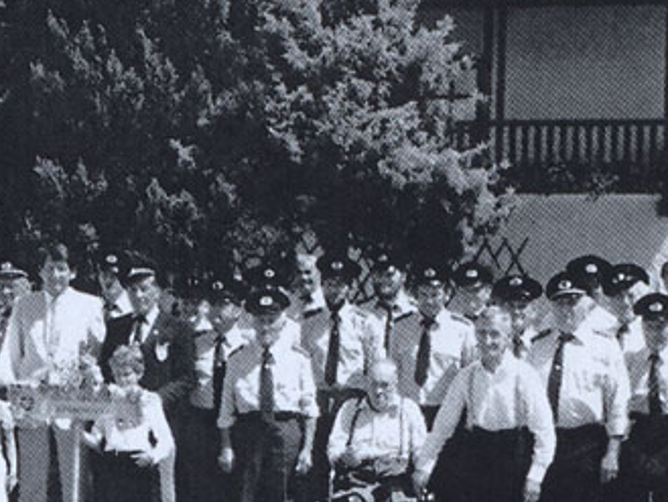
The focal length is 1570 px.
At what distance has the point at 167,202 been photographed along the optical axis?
1367cm

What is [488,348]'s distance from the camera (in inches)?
383

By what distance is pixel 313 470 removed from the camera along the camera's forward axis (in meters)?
10.5

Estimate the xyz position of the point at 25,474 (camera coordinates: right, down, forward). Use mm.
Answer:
(-2095, 1521, 10570)

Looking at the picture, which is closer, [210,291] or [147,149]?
[210,291]

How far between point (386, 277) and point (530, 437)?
176 cm

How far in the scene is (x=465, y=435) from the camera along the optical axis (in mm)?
9866

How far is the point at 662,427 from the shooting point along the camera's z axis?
9902 mm

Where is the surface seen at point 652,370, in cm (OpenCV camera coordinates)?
(196, 74, 992)

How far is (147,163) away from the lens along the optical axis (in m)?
14.0

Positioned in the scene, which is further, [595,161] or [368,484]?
[595,161]

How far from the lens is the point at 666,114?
77.1 ft

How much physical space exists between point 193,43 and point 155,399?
4.92m

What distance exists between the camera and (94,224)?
1392 centimetres

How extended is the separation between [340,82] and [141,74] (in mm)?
1884

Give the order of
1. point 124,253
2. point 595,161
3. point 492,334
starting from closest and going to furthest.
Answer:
point 492,334 < point 124,253 < point 595,161

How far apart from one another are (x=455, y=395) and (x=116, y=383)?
7.09ft

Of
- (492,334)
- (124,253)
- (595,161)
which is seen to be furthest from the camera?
(595,161)

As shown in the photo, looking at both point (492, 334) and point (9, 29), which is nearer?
point (492, 334)

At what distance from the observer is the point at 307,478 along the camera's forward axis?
1036cm

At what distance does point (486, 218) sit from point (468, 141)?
4.48 metres

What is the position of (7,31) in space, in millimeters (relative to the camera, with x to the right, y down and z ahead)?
(-3033, -2042, 14464)

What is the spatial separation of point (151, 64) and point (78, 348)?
3.94 metres
